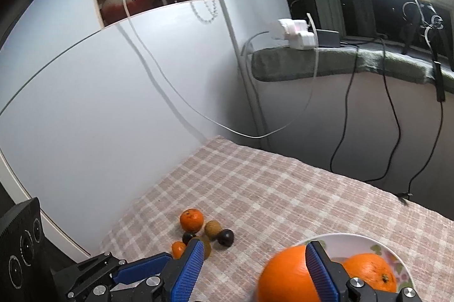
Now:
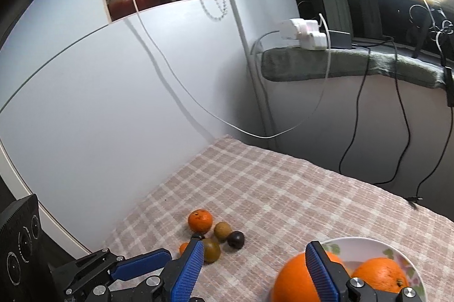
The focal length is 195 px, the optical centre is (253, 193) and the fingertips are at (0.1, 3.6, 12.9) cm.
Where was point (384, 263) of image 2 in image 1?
[370, 259]
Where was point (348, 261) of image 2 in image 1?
[336, 257]
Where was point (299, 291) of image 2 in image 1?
[285, 286]
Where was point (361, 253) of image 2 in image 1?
[348, 249]
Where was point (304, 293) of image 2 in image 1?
[290, 289]
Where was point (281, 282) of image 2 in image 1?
[268, 278]
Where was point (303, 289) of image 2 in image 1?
[289, 285]
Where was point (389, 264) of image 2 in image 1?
[375, 260]
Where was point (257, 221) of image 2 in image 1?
[246, 219]
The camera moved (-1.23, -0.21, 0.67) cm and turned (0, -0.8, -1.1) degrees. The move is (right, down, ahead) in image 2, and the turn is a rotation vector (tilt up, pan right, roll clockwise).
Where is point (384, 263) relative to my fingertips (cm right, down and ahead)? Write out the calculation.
Same point in image 1: (370, 259)
Lens distortion: too large to triangulate
Estimated depth ≈ 13.5 cm
Right of the camera ≈ 11.7 cm
Down from the camera ≈ 6.2 cm
Offset = (right, down, depth) - fingertips = (11.7, 6.2, 13.5) - (0.1, 3.6, 12.9) = (11.6, 2.6, 0.6) cm
Would the fingertips close on that exact spot? no
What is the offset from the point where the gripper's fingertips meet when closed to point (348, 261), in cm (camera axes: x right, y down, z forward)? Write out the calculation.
Same point in image 1: (336, 257)
Lens distortion: too large to triangulate
Estimated depth ≈ 18.8 cm
Right of the camera ≈ 10.6 cm
Down from the camera ≈ 7.6 cm
Offset = (right, down, depth) - fingertips = (10.6, 7.6, 18.8) - (0.1, 3.6, 12.9) = (10.5, 4.0, 5.9) cm
Would the fingertips close on that exact spot? no
